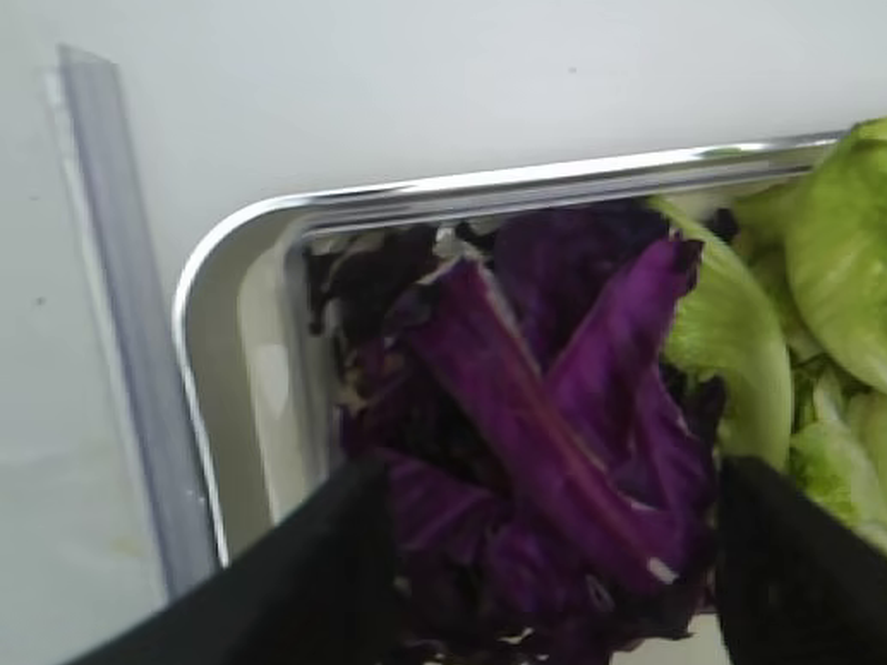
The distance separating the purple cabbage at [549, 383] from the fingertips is 3.2 in.
